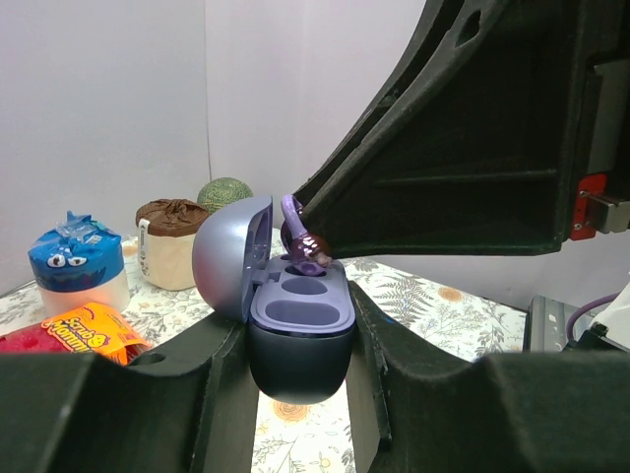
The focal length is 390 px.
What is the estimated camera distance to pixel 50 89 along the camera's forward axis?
59.2cm

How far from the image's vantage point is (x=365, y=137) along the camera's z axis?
11.9 cm

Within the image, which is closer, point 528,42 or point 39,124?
point 528,42

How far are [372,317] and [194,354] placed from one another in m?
0.047

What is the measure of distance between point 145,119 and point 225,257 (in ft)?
2.507

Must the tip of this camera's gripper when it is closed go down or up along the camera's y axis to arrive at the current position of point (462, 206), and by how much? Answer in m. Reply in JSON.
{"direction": "up", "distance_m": 0.028}

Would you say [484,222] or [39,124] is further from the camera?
[39,124]

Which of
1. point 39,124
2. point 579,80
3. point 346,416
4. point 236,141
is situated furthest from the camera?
point 236,141

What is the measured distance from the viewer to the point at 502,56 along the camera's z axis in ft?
0.313

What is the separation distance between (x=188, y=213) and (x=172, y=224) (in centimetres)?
4.0

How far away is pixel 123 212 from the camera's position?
2.523 ft

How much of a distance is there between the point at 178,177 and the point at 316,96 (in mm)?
361

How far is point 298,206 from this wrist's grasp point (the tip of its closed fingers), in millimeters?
36

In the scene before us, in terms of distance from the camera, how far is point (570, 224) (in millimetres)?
106

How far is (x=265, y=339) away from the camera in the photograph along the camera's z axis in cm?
9.0

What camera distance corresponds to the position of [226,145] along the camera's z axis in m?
0.891

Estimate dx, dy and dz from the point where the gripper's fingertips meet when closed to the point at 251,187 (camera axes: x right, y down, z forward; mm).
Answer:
(-129, -140, 753)

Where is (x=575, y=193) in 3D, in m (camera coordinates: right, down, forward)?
(0.071, -0.012, 0.102)

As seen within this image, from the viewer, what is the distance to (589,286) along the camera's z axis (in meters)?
0.637

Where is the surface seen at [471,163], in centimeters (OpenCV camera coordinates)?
(4.6, -2.2, 10.9)

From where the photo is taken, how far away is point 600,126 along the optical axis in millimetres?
96

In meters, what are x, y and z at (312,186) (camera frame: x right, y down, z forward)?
(0.002, -0.019, 0.140)

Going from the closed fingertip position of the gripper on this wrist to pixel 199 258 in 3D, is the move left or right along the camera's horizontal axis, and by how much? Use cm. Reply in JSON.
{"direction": "left", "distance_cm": 2.4}

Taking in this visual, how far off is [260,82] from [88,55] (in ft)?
1.013

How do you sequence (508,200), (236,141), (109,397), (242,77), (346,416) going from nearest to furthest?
(109,397) < (508,200) < (346,416) < (242,77) < (236,141)

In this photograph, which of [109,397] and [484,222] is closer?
[109,397]

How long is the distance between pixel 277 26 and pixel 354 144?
27.53 inches
